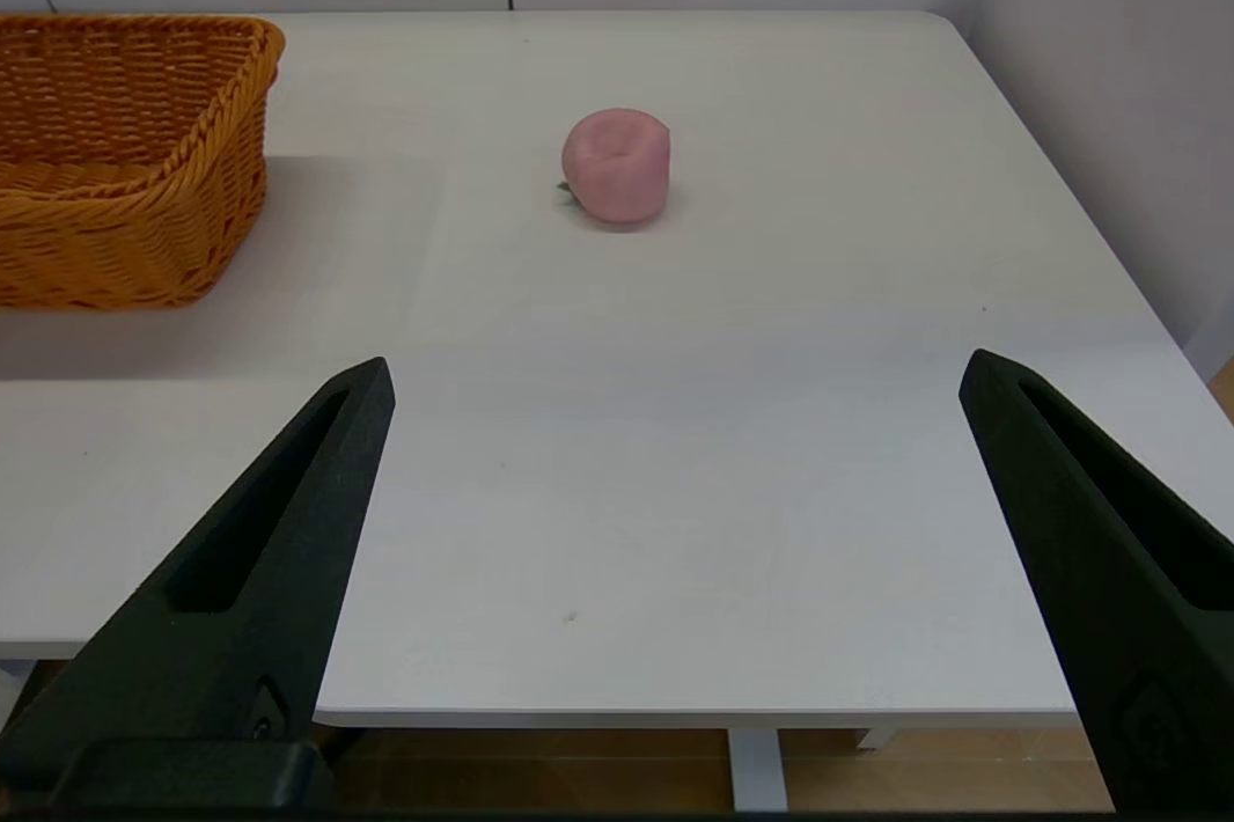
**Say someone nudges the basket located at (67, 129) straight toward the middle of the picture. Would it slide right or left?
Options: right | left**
right

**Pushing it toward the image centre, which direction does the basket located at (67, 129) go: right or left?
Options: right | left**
right

